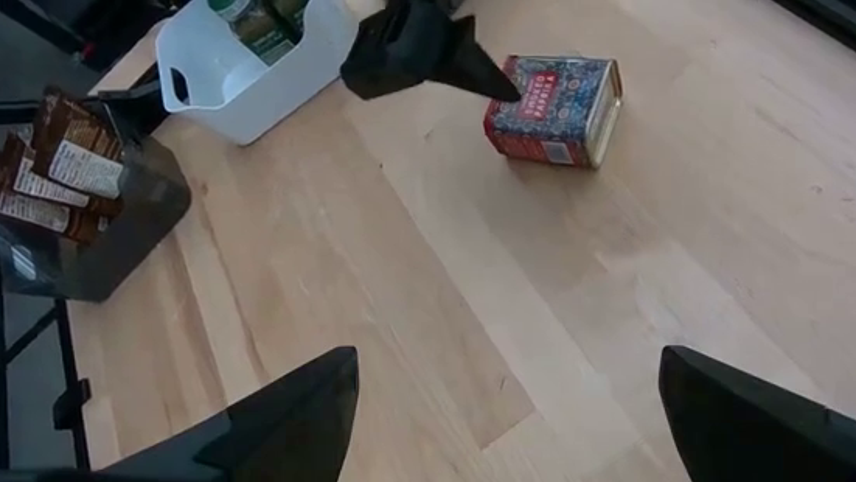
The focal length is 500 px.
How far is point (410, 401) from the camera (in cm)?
37.4
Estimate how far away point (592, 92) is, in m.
0.332
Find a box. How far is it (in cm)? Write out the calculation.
Pixel: (550, 129)
Opposite edges: (493, 101), (617, 115)
Apparent size = sqrt((617 - 493)^2 + (115 - 101)^2) = 125 px
Actual size: about 8.9 cm
Distance from the camera = focal length * actual size / apparent size = 500 * 8.9 / 125 = 35.6 cm
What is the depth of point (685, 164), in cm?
33.9
